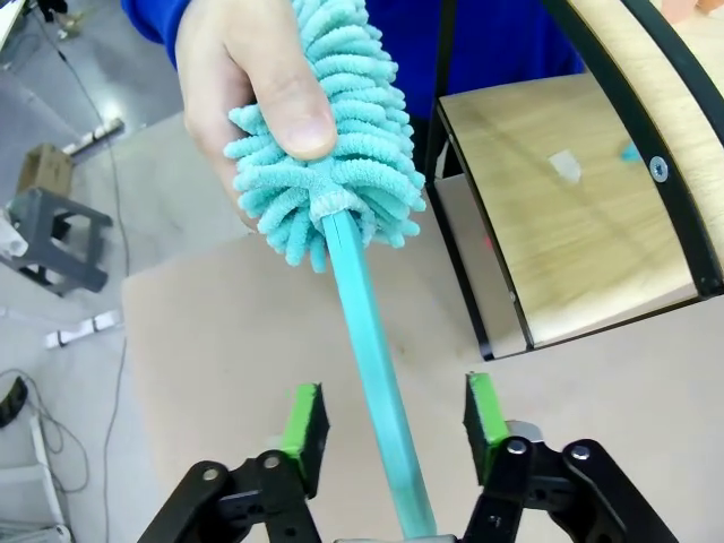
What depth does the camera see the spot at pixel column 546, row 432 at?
14.9 inches

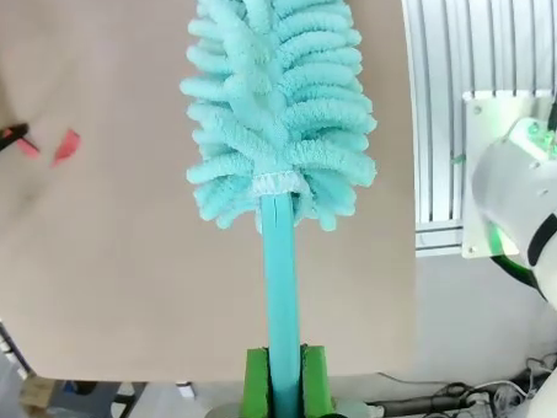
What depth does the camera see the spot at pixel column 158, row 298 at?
20.8 inches

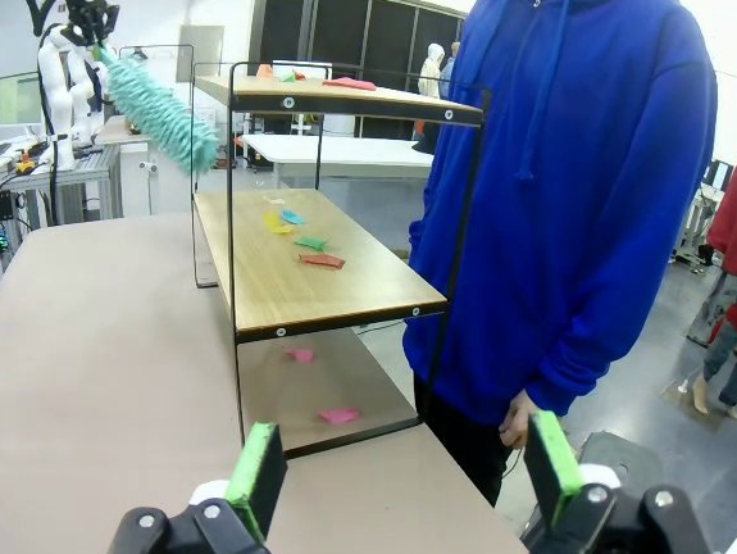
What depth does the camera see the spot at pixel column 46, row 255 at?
30.8 inches

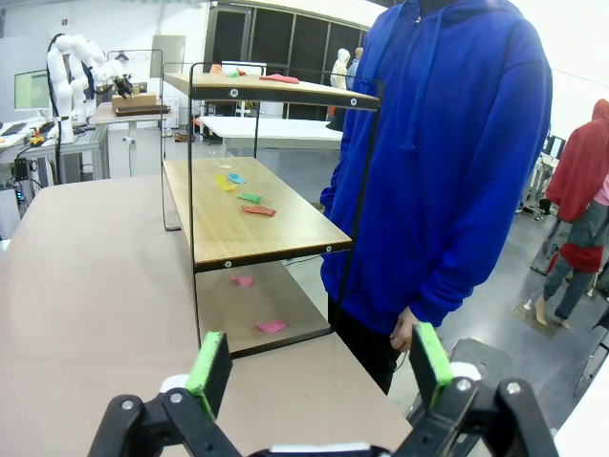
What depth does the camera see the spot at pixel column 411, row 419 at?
44.6 inches

